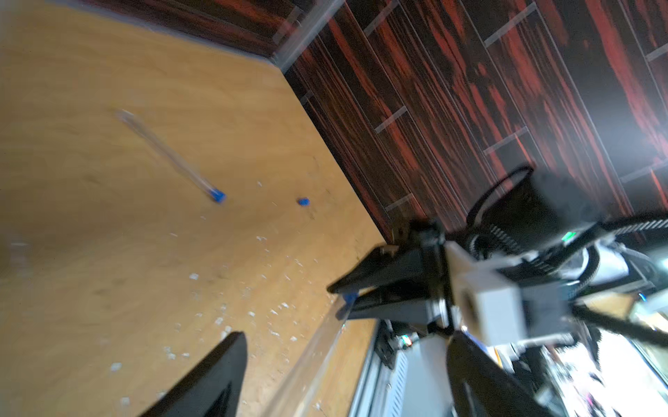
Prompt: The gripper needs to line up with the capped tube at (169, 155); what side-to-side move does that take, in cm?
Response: Left: 25.3 centimetres

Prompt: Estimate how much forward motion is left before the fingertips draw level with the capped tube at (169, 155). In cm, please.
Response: About 27.9 centimetres

